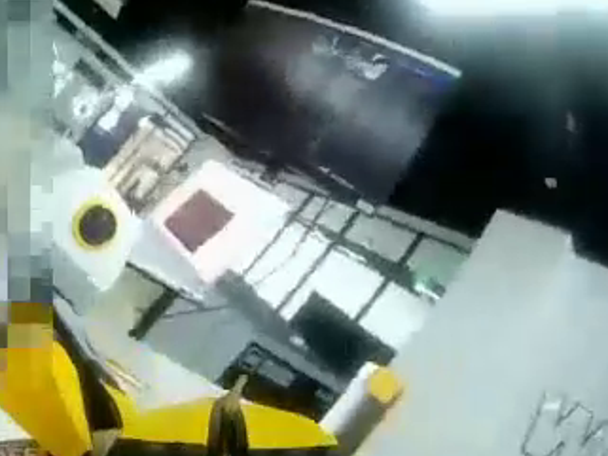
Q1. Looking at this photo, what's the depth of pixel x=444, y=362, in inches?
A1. 104.0

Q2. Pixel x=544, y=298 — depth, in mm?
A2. 2475

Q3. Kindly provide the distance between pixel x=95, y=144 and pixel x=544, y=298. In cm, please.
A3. 427.3

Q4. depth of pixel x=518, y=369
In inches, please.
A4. 90.1

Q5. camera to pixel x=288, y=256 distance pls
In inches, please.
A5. 186.5

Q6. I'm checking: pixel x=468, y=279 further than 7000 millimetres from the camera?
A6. no

